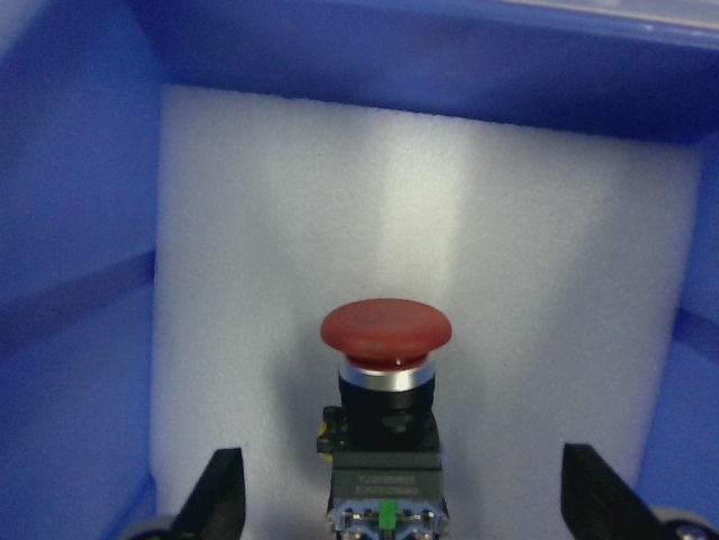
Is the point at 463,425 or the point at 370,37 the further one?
the point at 463,425

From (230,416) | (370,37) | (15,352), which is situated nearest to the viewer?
(15,352)

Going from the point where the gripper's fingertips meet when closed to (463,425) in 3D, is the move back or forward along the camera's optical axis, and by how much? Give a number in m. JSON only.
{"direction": "forward", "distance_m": 0.027}

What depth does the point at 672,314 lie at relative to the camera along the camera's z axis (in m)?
0.18

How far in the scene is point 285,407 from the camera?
18.7cm

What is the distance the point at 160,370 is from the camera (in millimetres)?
183

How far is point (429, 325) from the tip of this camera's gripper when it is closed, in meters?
0.04

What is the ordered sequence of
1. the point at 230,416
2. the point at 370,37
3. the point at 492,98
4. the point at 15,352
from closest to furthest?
the point at 15,352 < the point at 370,37 < the point at 492,98 < the point at 230,416

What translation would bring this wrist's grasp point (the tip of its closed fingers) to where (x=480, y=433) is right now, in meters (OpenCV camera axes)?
(0.031, 0.001, 0.027)

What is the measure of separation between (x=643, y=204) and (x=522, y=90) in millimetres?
59

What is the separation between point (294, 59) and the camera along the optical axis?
0.15 metres

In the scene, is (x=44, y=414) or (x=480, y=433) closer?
(x=44, y=414)

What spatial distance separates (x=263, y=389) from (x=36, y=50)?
122 millimetres

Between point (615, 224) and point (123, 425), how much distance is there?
0.17 metres

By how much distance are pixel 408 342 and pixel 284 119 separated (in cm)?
8.2

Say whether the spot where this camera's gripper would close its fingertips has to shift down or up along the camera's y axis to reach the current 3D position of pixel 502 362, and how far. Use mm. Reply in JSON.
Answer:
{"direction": "up", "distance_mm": 25}

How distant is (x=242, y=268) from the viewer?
178mm

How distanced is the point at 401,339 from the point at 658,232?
0.10 m

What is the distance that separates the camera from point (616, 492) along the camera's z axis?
117 mm

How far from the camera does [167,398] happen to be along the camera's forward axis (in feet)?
0.61

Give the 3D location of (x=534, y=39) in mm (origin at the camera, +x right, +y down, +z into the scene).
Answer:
(43, -58, 131)

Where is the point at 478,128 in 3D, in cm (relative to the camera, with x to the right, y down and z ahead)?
(3.8, -4.6, 17.1)

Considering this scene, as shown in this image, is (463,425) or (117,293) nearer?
(117,293)

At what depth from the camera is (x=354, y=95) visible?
0.16m

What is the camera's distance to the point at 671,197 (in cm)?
17.1

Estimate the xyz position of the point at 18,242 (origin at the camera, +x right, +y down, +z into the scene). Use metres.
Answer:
(-0.073, -0.006, 0.110)

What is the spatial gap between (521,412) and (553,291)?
0.04 metres
